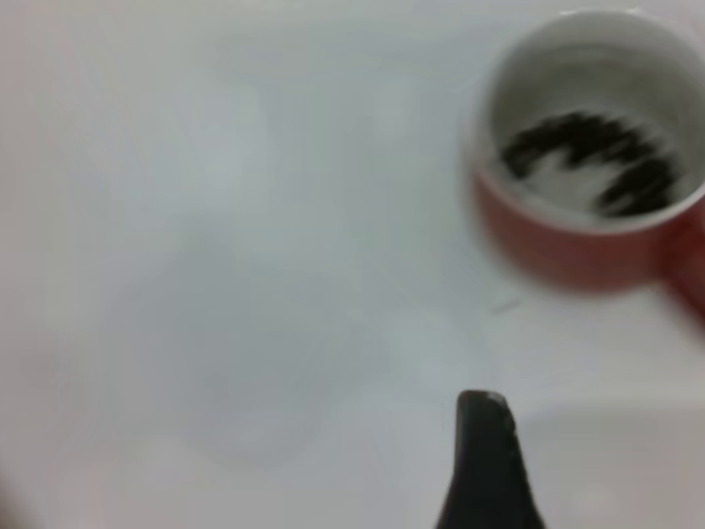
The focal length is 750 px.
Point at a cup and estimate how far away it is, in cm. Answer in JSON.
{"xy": [631, 64], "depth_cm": 30.9}
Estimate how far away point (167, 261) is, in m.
0.35
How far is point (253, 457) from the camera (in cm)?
32.1
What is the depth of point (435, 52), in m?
0.35
